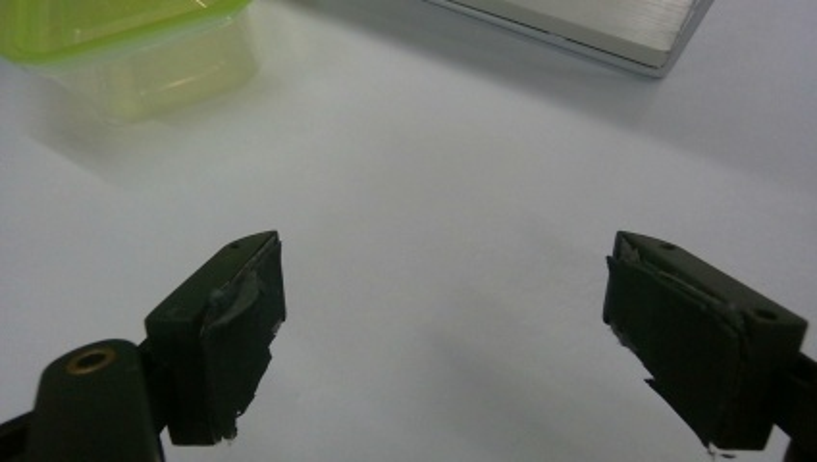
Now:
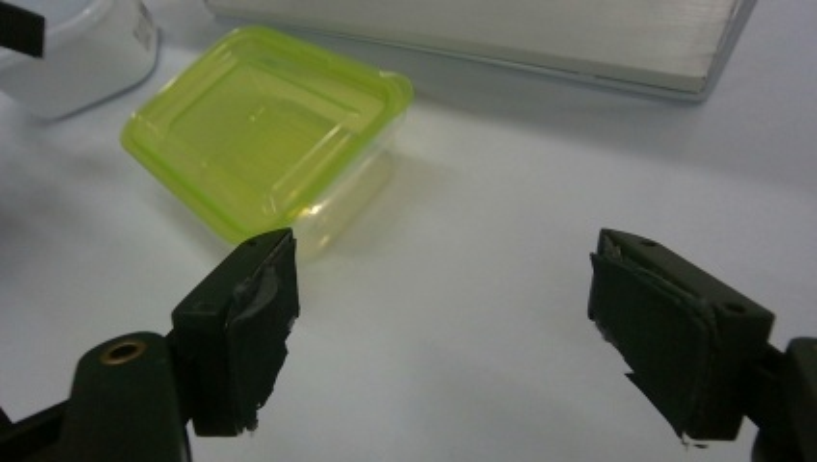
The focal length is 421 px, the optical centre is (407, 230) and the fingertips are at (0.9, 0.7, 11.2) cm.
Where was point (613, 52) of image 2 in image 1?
[584, 16]
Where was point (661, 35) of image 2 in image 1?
[632, 9]
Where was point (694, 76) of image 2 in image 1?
[658, 49]
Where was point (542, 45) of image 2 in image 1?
out of view
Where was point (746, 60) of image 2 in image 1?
[702, 48]
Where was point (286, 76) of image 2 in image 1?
out of view
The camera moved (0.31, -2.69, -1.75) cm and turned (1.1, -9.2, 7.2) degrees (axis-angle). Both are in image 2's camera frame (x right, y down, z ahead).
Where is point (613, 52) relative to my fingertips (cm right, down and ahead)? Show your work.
Same point in image 1: (584, 16)
Lens distortion: small
With the camera's turn undone = (584, 16) rotated by (-1.1, 9.2, -7.2) degrees = (636, -17)
Parallax in y = -17 - 52 = -69 px
Pixels from centre = -17 - 230 = -247 px
Depth = (focal length · move down - pixels from centre · move ahead) / parallax = (421 · (-2.69) - (-247) · (-1.75)) / (-69) = (-1132.49 - 432.25) / (-69) = -1564.74 / (-69) = 22.7 cm
Right of the camera ≈ 11.2 cm
Down from the camera ≈ -9.7 cm
From the fingertips = (right, down, depth) - fingertips = (11.2, -9.7, 22.7) - (0.9, 0.7, 11.2) = (10.3, -10.4, 11.5) cm
Between the fingers? no
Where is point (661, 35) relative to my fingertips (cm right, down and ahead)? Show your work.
Same point in image 1: (632, 9)
Lens distortion: small
With the camera's turn undone = (632, 9) rotated by (-1.1, 9.2, -7.2) degrees = (691, -36)
Parallax in y = -36 - 35 = -71 px
Pixels from centre = -36 - 230 = -266 px
Depth = (focal length · move down - pixels from centre · move ahead) / parallax = (421 · (-2.69) - (-266) · (-1.75)) / (-71) = (-1132.49 - 465.5) / (-71) = -1597.99 / (-71) = 22.5 cm
Right of the camera ≈ 13.8 cm
Down from the camera ≈ -10.6 cm
From the fingertips = (right, down, depth) - fingertips = (13.8, -10.6, 22.5) - (0.9, 0.7, 11.2) = (12.9, -11.3, 11.3) cm
Between the fingers? no
